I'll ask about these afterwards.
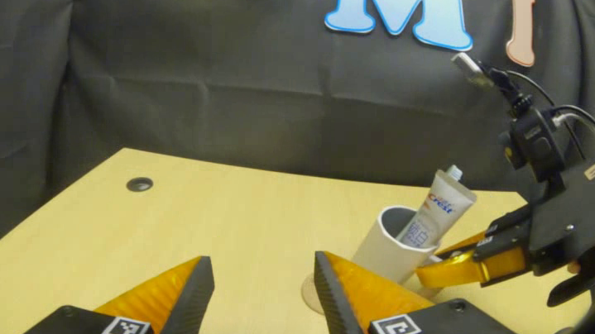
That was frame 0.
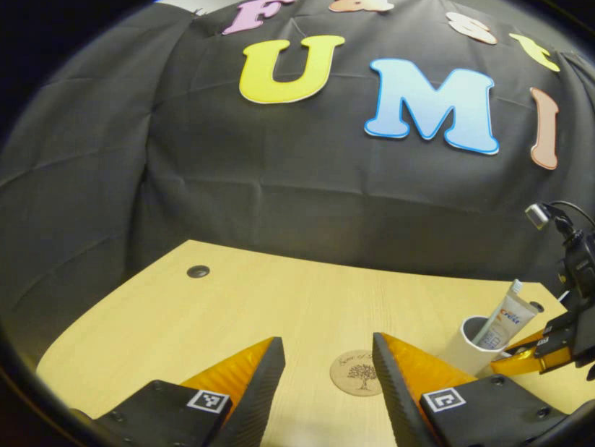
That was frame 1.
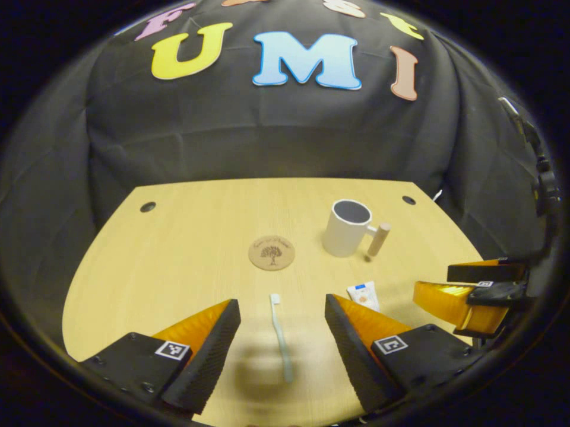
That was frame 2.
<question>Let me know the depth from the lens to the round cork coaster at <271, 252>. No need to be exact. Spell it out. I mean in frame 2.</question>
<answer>Fourteen inches</answer>
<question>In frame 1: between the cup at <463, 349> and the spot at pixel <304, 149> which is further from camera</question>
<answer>The spot at pixel <304, 149></answer>
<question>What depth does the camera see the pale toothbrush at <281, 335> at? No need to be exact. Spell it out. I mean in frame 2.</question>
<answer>Nine inches</answer>
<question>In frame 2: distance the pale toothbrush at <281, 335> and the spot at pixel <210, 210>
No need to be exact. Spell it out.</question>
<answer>Fifteen inches</answer>
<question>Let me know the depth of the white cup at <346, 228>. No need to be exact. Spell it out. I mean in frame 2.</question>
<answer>Thirteen inches</answer>
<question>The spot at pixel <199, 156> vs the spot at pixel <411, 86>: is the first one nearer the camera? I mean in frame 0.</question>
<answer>No</answer>
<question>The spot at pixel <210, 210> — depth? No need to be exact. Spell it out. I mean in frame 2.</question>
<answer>Nineteen inches</answer>
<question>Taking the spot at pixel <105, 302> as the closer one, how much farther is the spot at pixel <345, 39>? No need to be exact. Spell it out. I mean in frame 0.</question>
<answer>Fifteen inches</answer>
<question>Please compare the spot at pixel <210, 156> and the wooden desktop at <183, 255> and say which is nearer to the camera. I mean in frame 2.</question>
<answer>The wooden desktop at <183, 255></answer>
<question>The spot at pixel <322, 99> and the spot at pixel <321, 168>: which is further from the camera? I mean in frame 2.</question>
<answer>The spot at pixel <321, 168></answer>
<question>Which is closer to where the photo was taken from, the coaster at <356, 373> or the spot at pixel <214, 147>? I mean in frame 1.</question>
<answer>The coaster at <356, 373></answer>
